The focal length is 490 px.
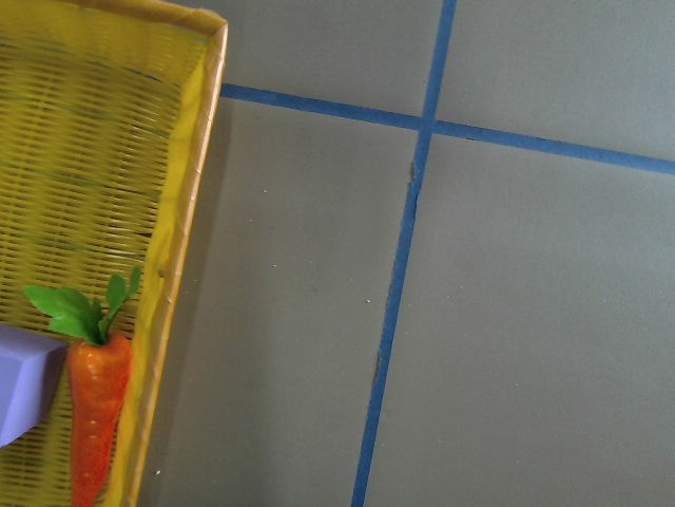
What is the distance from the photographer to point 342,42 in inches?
14.17

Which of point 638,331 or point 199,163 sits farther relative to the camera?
point 638,331

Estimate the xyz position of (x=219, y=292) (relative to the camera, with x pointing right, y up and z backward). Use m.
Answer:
(-0.090, -0.030, -0.371)

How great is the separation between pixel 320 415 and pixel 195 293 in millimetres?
135

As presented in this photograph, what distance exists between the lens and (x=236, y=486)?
1.255 feet

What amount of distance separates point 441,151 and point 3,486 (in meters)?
0.418

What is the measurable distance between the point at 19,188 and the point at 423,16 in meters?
0.322

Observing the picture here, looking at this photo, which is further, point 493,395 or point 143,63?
point 493,395

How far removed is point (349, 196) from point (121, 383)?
20.9cm

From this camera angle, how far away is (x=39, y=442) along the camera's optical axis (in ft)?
1.199

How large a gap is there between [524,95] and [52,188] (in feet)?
1.172

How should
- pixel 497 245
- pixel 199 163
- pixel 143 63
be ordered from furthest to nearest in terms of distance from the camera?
pixel 497 245 → pixel 143 63 → pixel 199 163

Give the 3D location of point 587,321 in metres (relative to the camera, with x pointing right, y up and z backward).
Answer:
(0.196, -0.055, -0.384)

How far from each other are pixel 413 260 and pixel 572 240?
0.407 feet

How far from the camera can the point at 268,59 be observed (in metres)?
0.359

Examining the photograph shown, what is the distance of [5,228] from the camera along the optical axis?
35.6 centimetres

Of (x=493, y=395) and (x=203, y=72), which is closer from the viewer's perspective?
(x=203, y=72)

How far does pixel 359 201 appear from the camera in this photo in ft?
1.214

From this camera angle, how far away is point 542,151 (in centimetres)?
37.2

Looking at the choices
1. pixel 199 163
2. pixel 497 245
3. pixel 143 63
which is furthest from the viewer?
pixel 497 245

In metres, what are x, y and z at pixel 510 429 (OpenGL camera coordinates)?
(0.137, -0.141, -0.389)

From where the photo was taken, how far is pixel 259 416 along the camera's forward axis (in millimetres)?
380

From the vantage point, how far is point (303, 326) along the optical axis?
1.234ft
